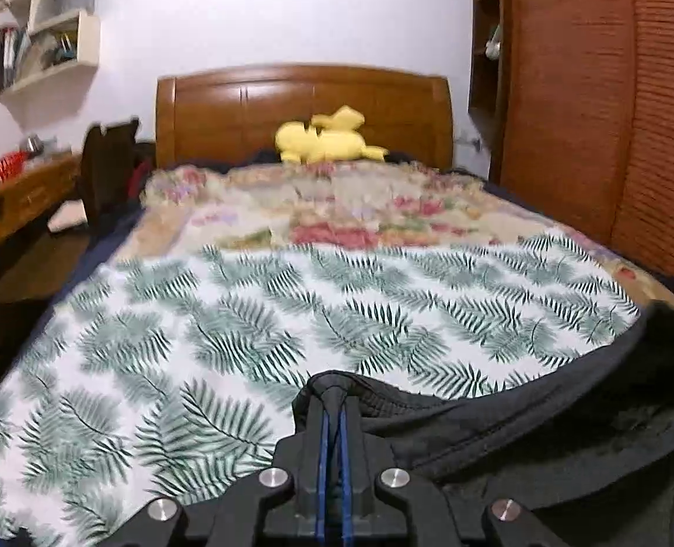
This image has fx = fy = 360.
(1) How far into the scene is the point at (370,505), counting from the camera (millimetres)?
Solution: ~65 millimetres.
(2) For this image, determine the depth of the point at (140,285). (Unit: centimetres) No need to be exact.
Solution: ~63 centimetres.
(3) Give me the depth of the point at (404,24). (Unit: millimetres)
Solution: ~1505 millimetres.
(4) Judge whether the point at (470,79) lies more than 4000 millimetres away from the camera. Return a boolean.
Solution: False
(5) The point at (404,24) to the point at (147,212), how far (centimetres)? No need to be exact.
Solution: ~153 centimetres.
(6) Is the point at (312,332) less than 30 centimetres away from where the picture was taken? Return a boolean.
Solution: False
